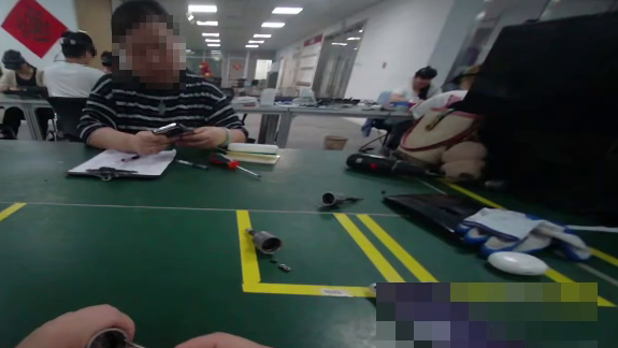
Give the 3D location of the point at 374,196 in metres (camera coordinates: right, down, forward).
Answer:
(0.124, 0.068, 0.765)

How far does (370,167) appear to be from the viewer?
0.958 meters

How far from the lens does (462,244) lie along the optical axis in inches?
22.37

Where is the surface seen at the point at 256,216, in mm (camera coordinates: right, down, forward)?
(-91, 98, 598)

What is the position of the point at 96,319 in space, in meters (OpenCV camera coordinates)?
(-0.141, 0.130, 0.180)

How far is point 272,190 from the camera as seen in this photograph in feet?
2.383

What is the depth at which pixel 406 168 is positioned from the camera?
94.3 cm

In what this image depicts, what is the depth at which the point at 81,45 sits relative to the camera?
7.043 ft

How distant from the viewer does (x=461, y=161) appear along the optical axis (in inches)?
37.24

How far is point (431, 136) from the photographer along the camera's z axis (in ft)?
3.441

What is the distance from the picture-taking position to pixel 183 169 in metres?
0.788

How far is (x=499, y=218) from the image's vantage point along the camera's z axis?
24.17 inches
